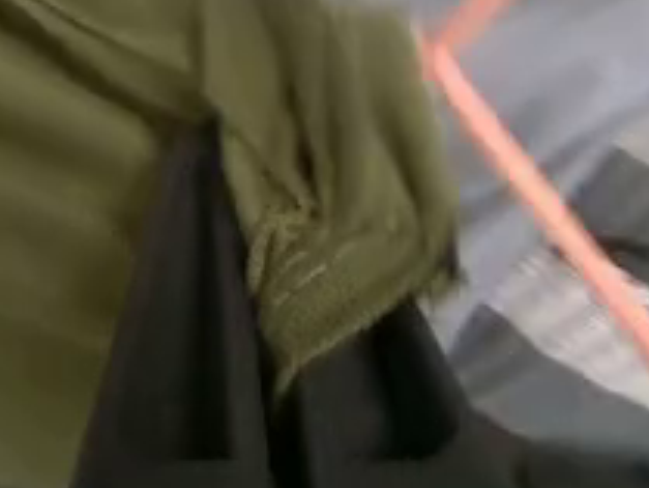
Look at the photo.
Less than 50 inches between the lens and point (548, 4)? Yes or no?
yes
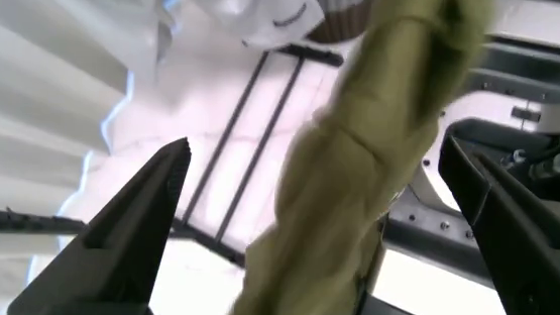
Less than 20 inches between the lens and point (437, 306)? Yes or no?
yes
